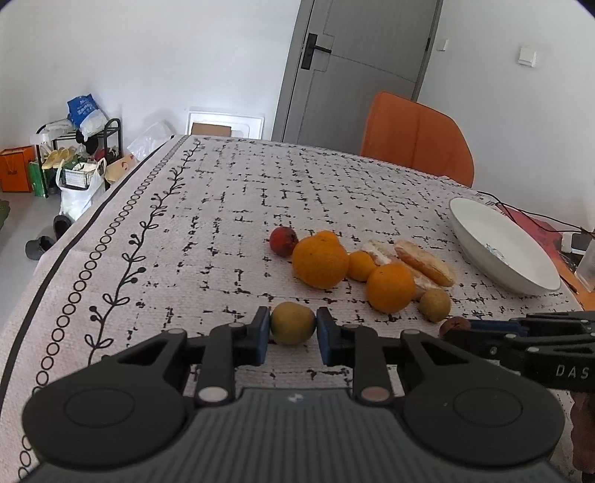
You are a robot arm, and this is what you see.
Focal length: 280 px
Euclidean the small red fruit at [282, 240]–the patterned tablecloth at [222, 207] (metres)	0.08
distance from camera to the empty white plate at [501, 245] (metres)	0.34
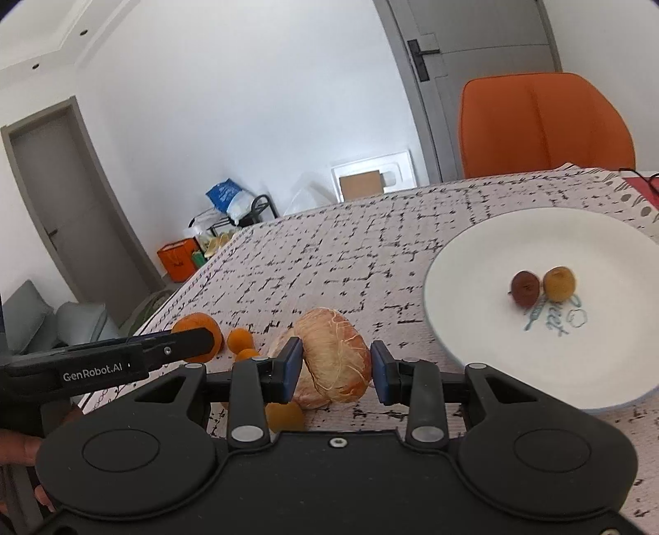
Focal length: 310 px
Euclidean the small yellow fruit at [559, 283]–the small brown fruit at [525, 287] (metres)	0.03
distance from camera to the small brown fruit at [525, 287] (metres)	0.19
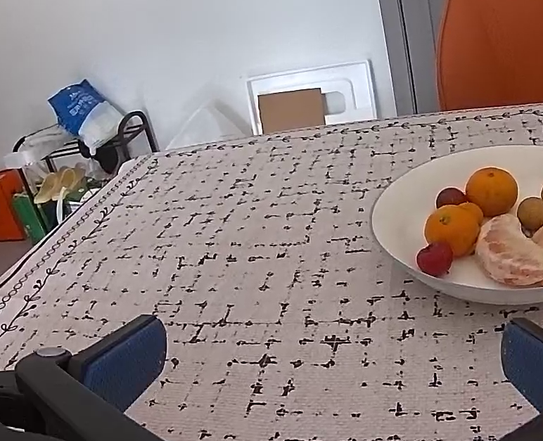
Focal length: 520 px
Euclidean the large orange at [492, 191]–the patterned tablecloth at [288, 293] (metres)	0.18
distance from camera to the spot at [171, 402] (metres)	0.32
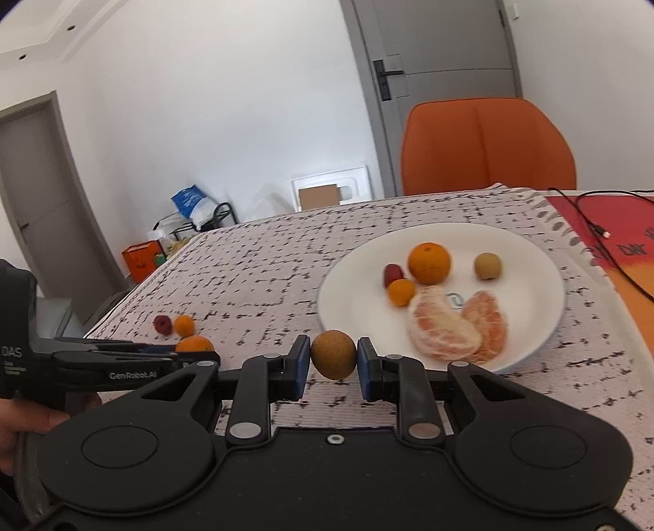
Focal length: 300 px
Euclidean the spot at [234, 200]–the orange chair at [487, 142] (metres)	1.67
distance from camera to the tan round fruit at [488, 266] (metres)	0.25
